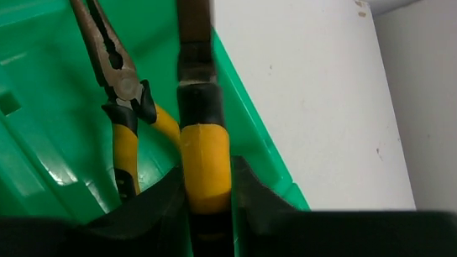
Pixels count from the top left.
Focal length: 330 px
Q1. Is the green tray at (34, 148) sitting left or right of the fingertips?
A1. Left!

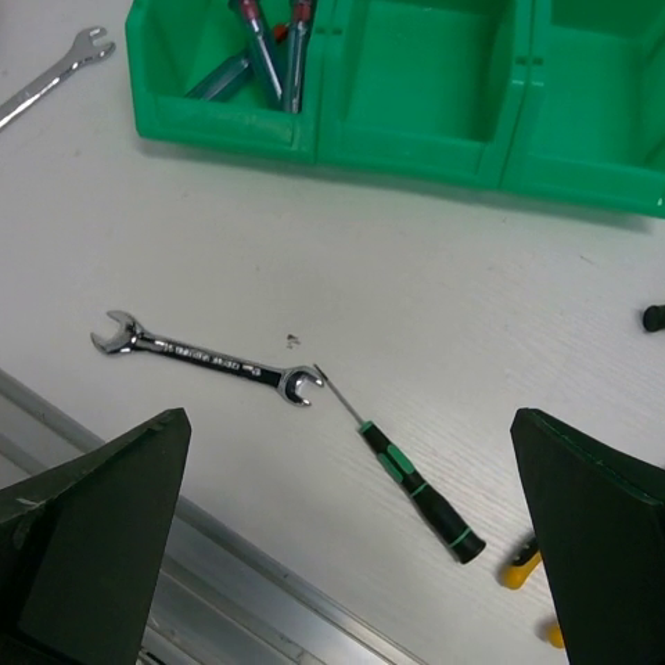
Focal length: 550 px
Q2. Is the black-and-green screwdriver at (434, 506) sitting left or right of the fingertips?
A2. Right!

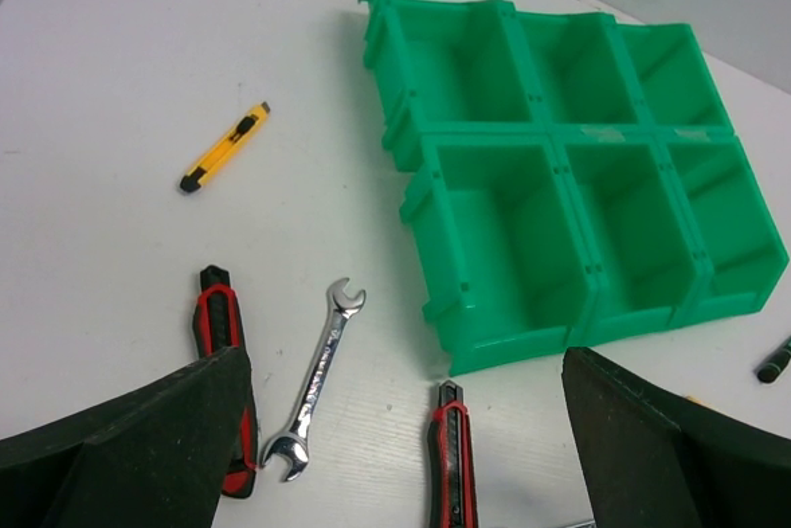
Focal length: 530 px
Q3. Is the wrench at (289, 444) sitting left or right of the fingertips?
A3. Left!

